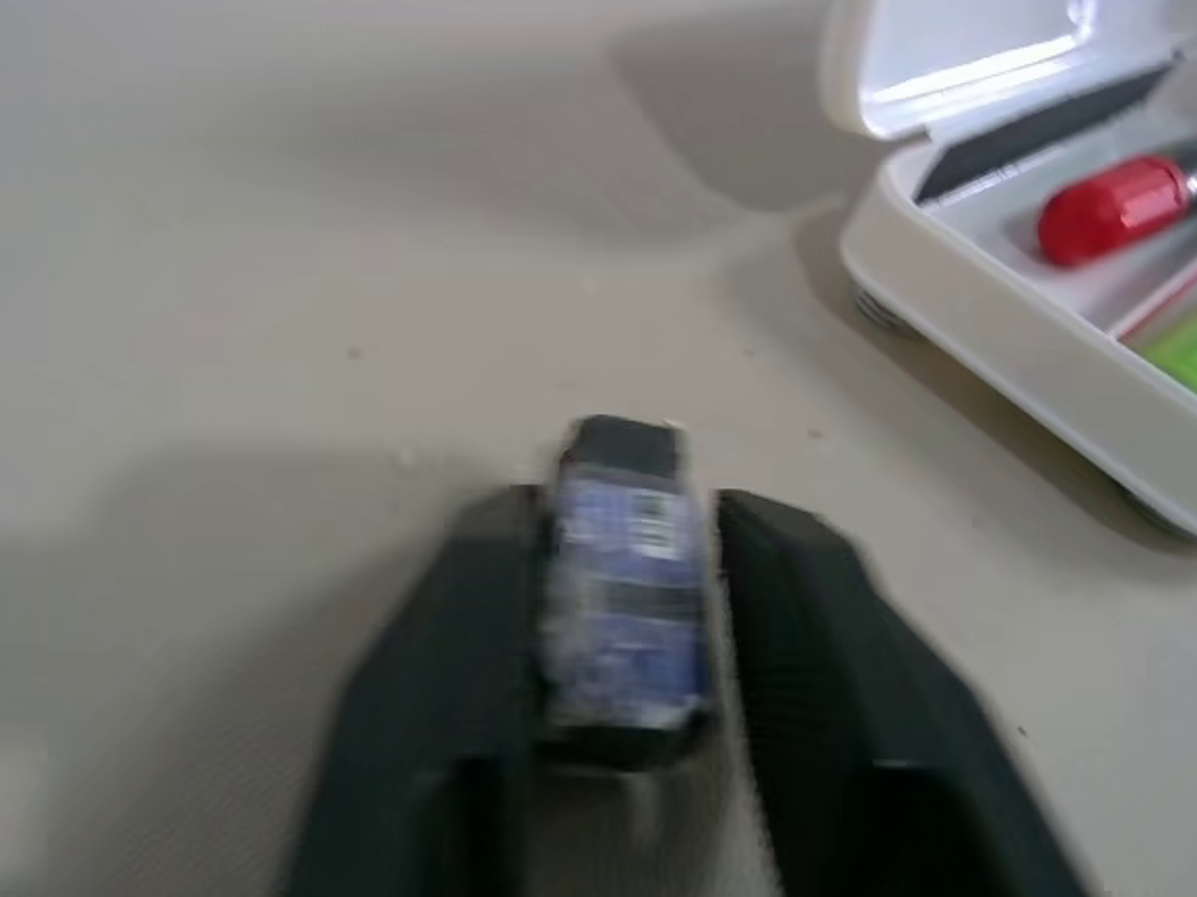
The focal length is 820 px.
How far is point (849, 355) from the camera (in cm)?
14.7
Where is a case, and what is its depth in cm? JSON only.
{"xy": [1026, 79], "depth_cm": 16.8}
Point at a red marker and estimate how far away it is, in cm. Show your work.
Position in the image: (1142, 194)
Edge pixels: (1127, 162), (1157, 232)
Size in pixels = √((1157 − 1127)² + (232 − 162)²) = 76 px
Real size ≈ 1.6 cm
Distance from the camera = focal length × real size ÷ size in pixels = 820 × 1.6 ÷ 76 = 17.3 cm
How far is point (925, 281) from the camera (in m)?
0.133
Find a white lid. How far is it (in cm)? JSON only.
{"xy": [940, 50], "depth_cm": 15.0}
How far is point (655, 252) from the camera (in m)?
0.155
